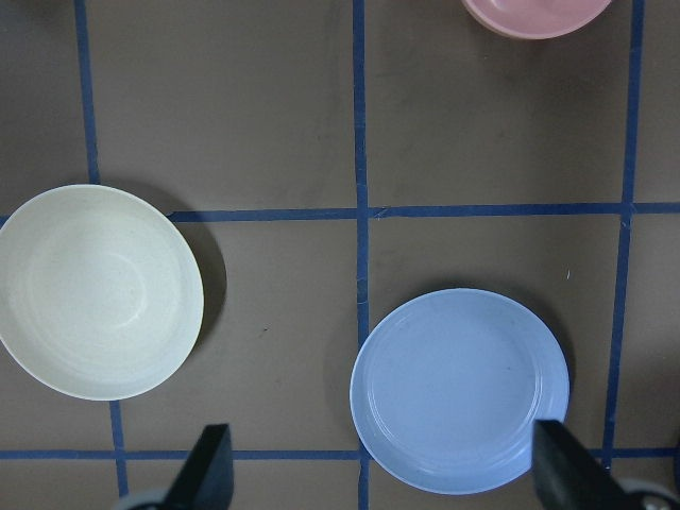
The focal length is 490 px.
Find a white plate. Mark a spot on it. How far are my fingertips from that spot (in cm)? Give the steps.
Where the fingertips would meet: pixel (378, 432), depth ~ 16.0 cm
White plate: pixel (457, 372), depth ~ 47.4 cm
Forward = object depth - fingertip depth = 47.4 - 16.0 = 31.4 cm
Right of the fingertips ~ 9.9 cm
Down from the fingertips ~ 5.5 cm
Straight-line distance = sqrt(forward**2 + right**2 + down**2) = sqrt(31.4**2 + 9.9**2 + 5.5**2) = 33.4 cm
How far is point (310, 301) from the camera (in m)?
0.471
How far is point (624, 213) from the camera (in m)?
0.450
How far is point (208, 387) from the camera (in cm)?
48.6
